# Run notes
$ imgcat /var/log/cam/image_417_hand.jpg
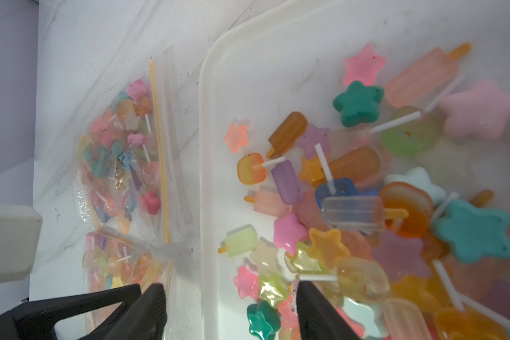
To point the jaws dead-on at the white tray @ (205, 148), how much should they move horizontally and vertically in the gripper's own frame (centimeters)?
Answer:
2.0cm to the left and 1.8cm up
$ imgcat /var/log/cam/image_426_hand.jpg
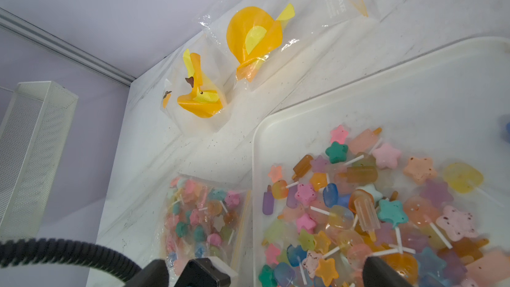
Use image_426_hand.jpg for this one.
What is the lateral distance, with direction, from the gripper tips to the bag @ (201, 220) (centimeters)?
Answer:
9.7cm to the left
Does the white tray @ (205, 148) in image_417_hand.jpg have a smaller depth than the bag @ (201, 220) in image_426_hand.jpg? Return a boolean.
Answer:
true
